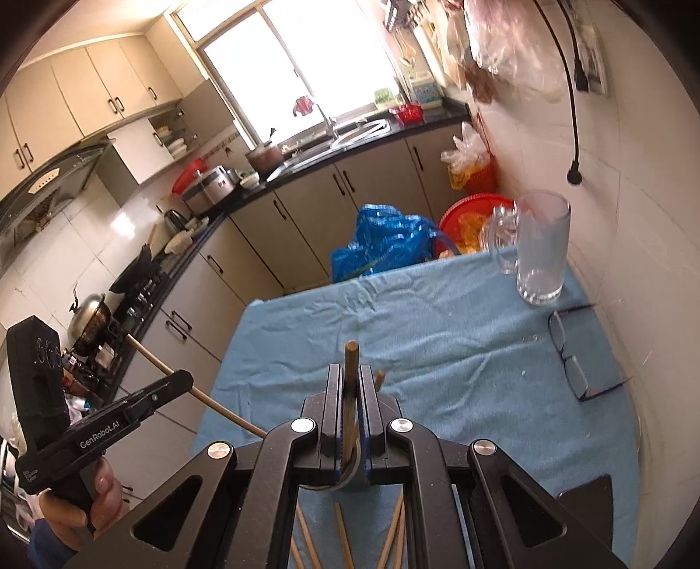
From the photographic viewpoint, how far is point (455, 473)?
0.201 feet

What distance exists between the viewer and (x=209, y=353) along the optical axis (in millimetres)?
1161

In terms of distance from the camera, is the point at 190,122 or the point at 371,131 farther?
the point at 190,122

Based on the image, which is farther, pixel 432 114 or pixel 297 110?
pixel 297 110

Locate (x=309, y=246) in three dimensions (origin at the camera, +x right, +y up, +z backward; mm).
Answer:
(-214, 337, -1583)

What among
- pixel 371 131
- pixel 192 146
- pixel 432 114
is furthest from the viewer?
pixel 192 146

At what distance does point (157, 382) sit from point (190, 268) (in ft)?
3.85

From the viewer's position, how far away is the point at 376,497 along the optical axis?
25.6 cm

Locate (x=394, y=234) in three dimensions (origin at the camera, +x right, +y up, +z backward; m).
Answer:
(0.144, 0.197, -0.756)

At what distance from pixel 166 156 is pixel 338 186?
116.2cm

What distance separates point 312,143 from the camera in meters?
1.56

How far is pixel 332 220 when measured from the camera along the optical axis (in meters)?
1.43

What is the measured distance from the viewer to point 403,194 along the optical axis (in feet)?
4.15

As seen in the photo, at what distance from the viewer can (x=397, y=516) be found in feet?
0.74

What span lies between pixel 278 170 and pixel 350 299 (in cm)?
134.7

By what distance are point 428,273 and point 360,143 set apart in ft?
3.13

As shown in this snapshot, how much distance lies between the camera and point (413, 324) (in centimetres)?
40.9

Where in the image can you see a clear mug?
(540, 254)
